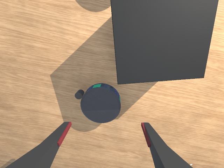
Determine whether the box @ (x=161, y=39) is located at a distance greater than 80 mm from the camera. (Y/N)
Y

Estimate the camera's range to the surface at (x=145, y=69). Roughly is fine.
Around 146 mm

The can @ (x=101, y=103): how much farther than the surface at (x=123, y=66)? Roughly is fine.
Around 76 mm

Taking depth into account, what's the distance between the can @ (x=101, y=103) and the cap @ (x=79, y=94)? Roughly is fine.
Around 53 mm

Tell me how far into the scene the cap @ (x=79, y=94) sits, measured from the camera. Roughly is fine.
Around 236 mm

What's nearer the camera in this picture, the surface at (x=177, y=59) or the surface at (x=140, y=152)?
The surface at (x=177, y=59)

